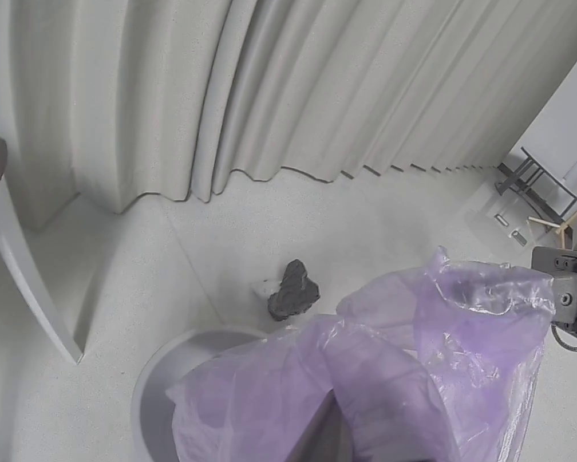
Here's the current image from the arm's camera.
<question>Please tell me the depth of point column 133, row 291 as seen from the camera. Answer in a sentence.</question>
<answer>The camera sees point column 133, row 291 at a depth of 0.6m.</answer>
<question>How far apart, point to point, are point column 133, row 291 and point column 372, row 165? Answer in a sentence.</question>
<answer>Measured point to point, point column 133, row 291 and point column 372, row 165 are 1.1m apart.</answer>
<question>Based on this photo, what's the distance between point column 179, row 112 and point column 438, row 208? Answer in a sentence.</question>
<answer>The distance separating point column 179, row 112 and point column 438, row 208 is roughly 1.3m.</answer>
